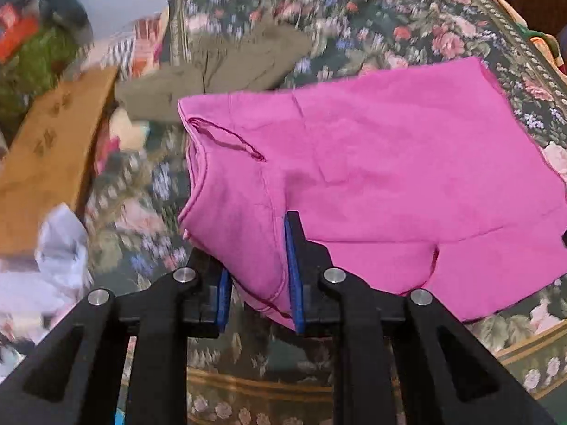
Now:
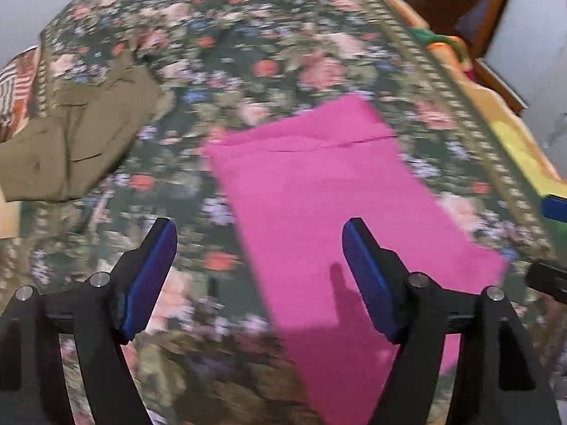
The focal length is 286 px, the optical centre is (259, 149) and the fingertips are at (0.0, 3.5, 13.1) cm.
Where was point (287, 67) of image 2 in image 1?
[421, 33]
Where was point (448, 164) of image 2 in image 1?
[551, 123]
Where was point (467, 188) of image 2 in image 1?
out of view
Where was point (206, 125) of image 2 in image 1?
[358, 64]
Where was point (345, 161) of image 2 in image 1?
[470, 106]
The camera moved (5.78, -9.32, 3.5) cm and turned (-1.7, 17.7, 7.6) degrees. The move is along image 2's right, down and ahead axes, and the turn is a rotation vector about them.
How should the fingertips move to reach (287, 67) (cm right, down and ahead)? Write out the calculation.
Match in image 1: (421, 33)
Lens distortion: too large to triangulate
Depth by eye ~ 33.5 cm
Right of the camera ~ 3.4 cm
Down from the camera ~ -10.0 cm
From the fingertips = (right, down, depth) - fingertips = (3.4, -10.0, 33.5) - (0.0, 3.5, 13.1) = (3.4, -13.5, 20.4) cm
Between the fingers? no
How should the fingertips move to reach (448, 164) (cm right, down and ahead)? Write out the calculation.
Match in image 1: (551, 123)
Lens distortion: too large to triangulate
Depth by eye ~ 25.2 cm
Right of the camera ~ 19.9 cm
Down from the camera ~ 1.6 cm
From the fingertips = (right, down, depth) - fingertips = (19.9, 1.6, 25.2) - (0.0, 3.5, 13.1) = (19.9, -1.9, 12.1) cm
Between the fingers? no
